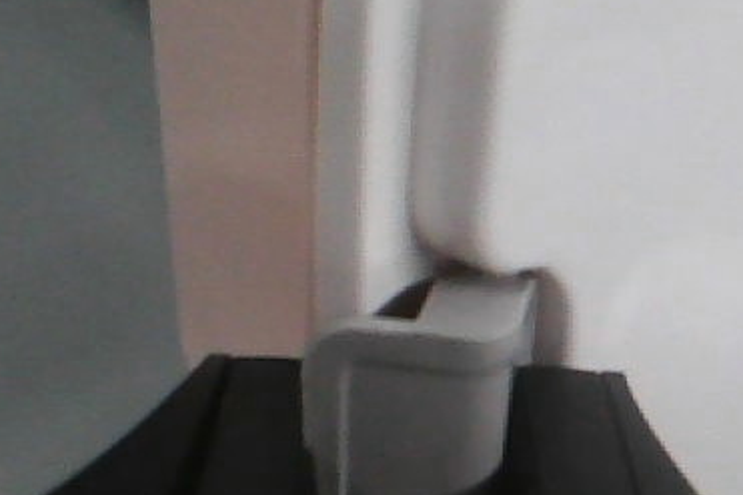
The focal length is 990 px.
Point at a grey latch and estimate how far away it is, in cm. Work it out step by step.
Pixel: (405, 393)
Edge pixels: (305, 414), (510, 388)
Apparent span = √((510 - 305)² + (414 - 388)²) = 207 px
Physical span ≈ 2.0 cm
Depth = focal length × physical span / apparent span = 990 × 2.0 / 207 = 9.6 cm
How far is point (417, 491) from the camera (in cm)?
9.9
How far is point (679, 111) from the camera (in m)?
0.124
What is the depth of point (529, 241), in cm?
11.1
